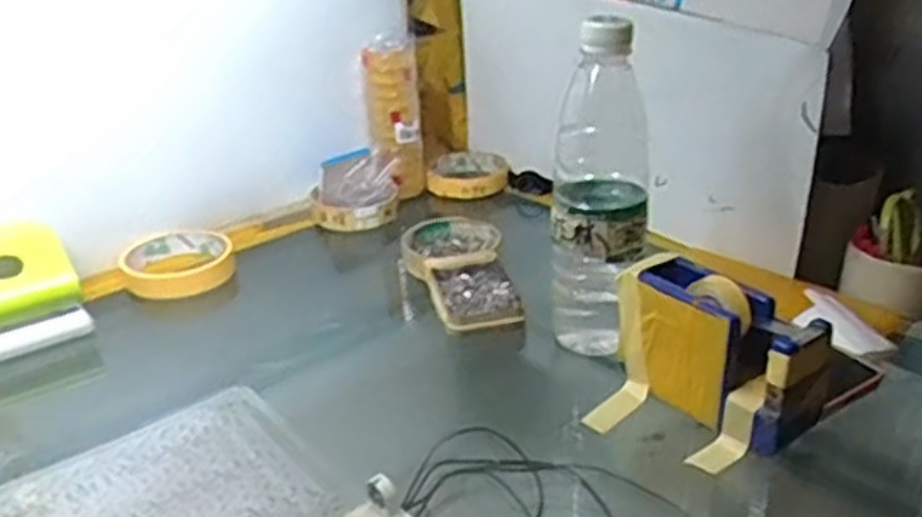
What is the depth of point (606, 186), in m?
0.560
